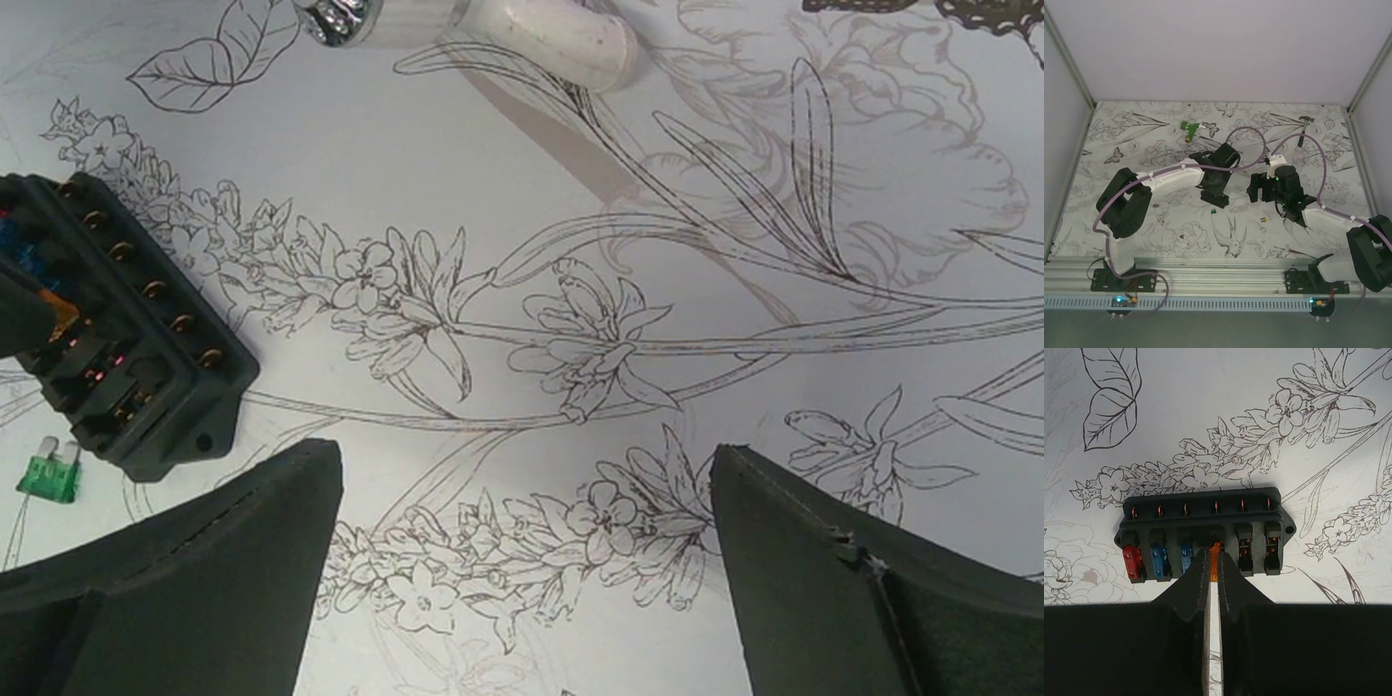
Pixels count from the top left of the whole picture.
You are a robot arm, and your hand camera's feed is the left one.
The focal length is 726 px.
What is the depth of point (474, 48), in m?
0.219
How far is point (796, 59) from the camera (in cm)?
19.9
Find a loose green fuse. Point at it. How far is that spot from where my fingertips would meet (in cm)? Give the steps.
Where the fingertips would meet: pixel (508, 459), depth ~ 14.9 cm
Loose green fuse: pixel (51, 474), depth ~ 23.2 cm
Forward = object depth - fingertip depth = 23.2 - 14.9 = 8.3 cm
Right of the fingertips ~ -15.1 cm
Down from the fingertips ~ 1.5 cm
Straight-line distance = sqrt(forward**2 + right**2 + down**2) = sqrt(8.3**2 + (-15.1)**2 + 1.5**2) = 17.3 cm
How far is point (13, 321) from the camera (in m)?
0.179
